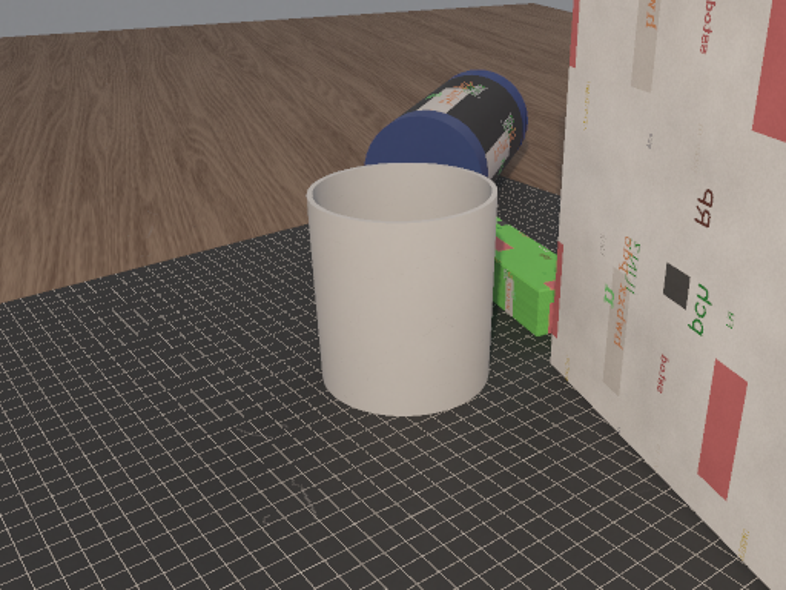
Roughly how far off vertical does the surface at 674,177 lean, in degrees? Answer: ~0°
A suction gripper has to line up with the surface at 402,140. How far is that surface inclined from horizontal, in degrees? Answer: ~90°
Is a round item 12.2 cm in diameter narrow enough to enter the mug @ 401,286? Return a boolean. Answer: false
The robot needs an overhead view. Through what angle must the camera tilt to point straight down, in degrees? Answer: ~65°
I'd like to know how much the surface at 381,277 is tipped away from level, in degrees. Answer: ~89°
